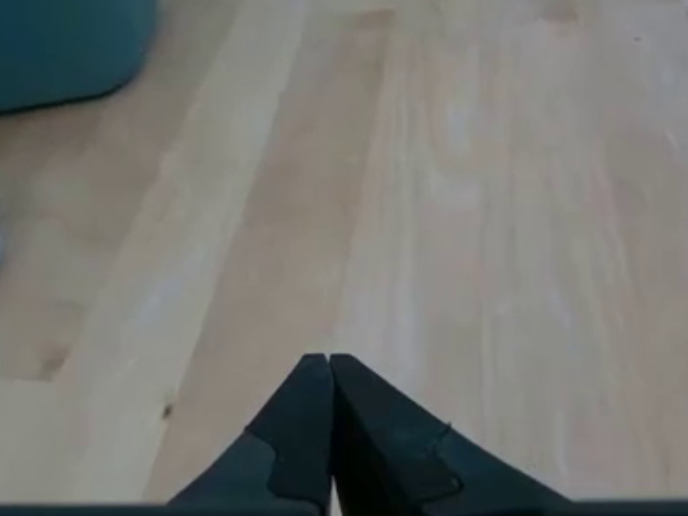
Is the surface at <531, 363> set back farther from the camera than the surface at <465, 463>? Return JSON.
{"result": true}
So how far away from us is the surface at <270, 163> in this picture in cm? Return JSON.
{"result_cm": 26.0}
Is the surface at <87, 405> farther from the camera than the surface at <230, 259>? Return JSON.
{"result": false}
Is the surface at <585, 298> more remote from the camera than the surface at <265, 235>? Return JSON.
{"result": false}
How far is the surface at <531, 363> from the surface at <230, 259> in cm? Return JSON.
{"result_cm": 11.1}
